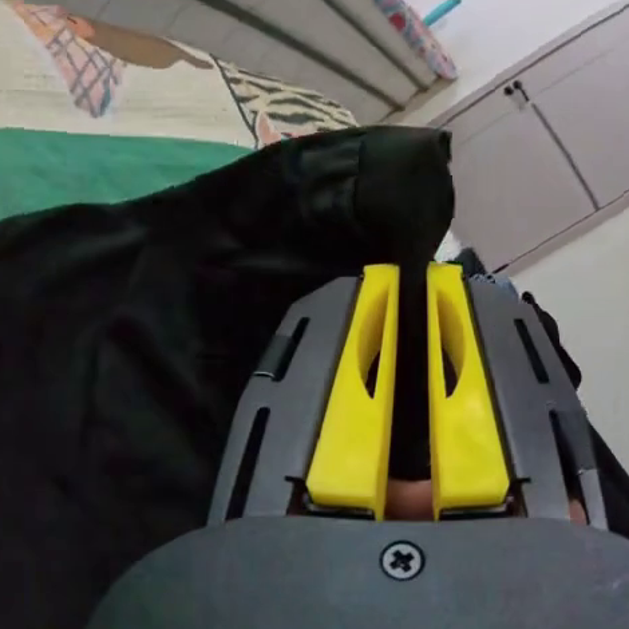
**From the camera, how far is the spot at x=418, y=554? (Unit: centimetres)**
5.0 centimetres

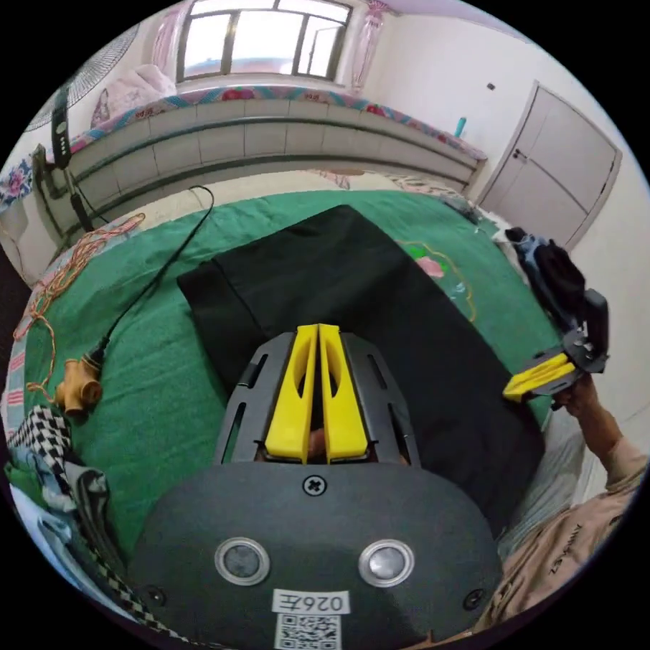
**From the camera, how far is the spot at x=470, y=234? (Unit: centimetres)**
51.5 centimetres

